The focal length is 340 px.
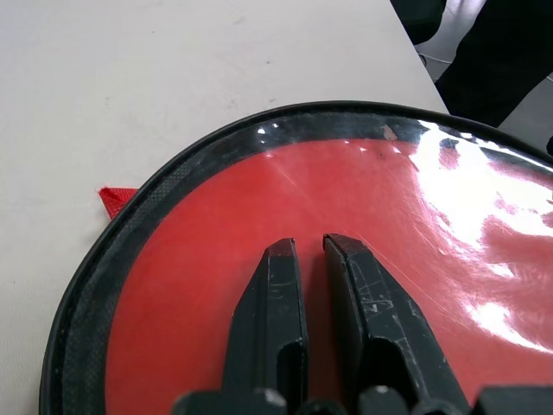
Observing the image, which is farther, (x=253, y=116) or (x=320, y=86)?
(x=320, y=86)

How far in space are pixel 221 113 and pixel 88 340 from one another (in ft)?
0.381

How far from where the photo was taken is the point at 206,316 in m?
0.099

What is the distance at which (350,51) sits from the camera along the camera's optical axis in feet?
0.664

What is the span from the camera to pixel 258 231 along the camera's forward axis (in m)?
0.116

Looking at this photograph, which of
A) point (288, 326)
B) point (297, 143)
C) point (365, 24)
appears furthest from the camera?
point (365, 24)

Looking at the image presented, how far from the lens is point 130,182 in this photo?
0.141 metres

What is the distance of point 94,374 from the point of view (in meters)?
0.088

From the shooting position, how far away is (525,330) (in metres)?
0.099

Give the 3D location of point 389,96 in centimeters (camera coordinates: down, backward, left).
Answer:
(-5.9, -17.8, -5.8)

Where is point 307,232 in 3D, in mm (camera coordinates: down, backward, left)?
(8, -118, -10)

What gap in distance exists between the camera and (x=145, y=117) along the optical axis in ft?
0.550

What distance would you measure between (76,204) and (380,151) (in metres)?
0.123

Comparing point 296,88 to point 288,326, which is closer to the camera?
point 288,326

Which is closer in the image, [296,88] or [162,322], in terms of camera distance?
[162,322]

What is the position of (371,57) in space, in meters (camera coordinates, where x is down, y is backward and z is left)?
(-0.089, -0.198, -0.055)

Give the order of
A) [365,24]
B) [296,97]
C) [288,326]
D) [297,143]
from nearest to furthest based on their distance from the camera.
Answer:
[288,326]
[297,143]
[296,97]
[365,24]

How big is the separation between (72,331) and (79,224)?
0.051 meters

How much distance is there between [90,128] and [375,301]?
156 mm

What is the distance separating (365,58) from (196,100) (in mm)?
101

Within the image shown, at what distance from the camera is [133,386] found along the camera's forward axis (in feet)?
0.286

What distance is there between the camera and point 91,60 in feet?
0.666

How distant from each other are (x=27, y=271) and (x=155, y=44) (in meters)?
0.157
